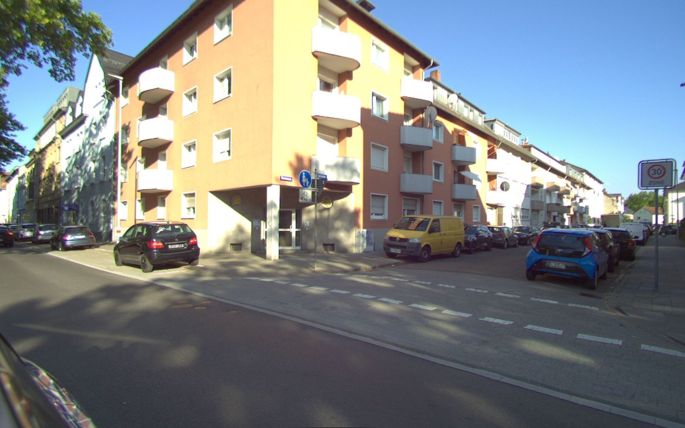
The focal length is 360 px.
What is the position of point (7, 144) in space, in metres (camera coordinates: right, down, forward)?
(-32.50, -6.52, 35.10)

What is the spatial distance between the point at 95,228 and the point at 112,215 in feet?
16.2

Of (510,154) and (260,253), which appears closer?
(260,253)

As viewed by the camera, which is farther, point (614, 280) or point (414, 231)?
point (414, 231)

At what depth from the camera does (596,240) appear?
9.38 metres

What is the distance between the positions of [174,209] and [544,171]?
46.3 meters

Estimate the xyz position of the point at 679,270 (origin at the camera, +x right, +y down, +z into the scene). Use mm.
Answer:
(11770, 1948, 12241)

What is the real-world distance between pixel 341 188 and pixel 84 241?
15.7 m

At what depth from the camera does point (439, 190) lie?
2462 cm

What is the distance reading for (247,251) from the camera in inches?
682

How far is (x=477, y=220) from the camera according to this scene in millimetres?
30328

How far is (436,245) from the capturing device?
15.3 metres

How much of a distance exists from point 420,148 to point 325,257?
995 centimetres

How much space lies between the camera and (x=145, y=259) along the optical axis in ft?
37.4

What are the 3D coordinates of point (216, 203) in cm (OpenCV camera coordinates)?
(-588, -44, 1731)

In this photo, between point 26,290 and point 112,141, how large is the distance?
23393 mm

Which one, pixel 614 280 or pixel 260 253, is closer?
pixel 614 280

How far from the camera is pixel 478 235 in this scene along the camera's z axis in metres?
19.6

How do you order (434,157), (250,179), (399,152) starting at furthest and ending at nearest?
(434,157)
(399,152)
(250,179)

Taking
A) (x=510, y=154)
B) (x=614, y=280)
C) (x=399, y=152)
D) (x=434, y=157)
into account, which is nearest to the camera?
(x=614, y=280)

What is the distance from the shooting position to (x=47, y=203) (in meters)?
46.5

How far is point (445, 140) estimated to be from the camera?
25.5 metres

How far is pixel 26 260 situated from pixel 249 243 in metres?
9.79
